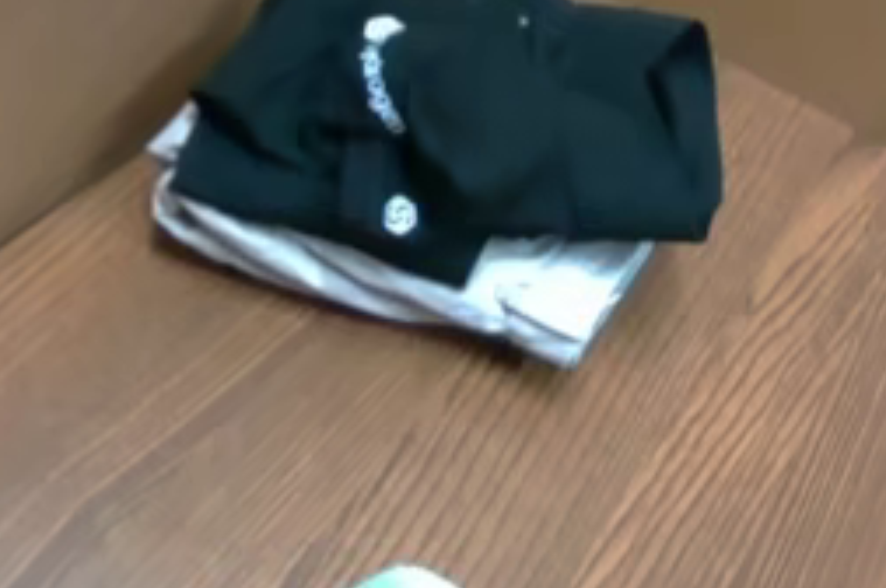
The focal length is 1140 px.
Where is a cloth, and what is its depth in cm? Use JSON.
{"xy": [446, 113], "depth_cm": 60.5}
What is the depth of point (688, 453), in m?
0.673
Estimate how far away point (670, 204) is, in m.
0.631
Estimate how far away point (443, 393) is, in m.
0.662
